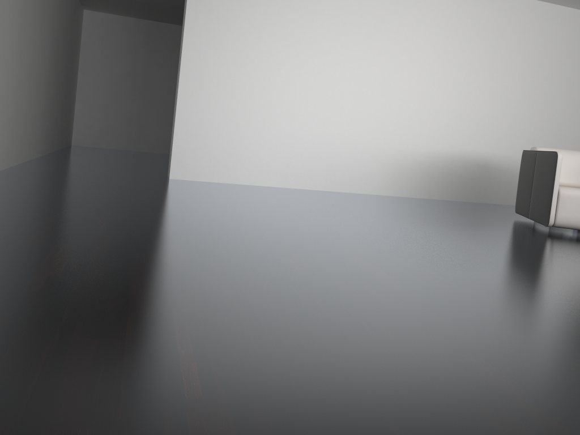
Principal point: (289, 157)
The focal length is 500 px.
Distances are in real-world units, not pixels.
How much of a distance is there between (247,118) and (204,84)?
549 millimetres

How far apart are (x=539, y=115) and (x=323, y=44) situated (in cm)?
293

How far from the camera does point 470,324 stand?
1.64m

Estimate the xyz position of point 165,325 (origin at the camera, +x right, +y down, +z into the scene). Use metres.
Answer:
(-0.34, 0.46, 1.36)

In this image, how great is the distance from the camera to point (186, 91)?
4.93 meters

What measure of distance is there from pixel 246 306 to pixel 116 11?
24.9ft

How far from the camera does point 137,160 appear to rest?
22.4 feet

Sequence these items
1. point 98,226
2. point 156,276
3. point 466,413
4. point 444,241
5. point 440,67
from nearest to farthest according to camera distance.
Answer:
point 466,413, point 156,276, point 98,226, point 444,241, point 440,67

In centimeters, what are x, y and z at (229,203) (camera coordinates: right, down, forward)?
(-46, 34, 373)

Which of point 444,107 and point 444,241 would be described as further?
point 444,107

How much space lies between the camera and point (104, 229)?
2.45 metres

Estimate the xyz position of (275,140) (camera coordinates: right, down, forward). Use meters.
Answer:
(-0.15, -0.18, 5.22)

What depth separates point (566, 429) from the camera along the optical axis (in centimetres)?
105

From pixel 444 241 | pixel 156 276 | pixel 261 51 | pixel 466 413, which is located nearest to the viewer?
pixel 466 413

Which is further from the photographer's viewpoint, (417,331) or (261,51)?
(261,51)

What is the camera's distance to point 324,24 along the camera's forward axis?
5279 millimetres

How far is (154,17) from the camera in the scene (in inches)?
325

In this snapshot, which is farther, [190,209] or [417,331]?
[190,209]

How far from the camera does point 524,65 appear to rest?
603 centimetres

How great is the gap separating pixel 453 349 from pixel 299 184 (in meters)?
3.94

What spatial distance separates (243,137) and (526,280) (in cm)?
330

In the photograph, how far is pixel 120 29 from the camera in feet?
27.7

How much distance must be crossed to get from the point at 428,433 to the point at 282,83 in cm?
443
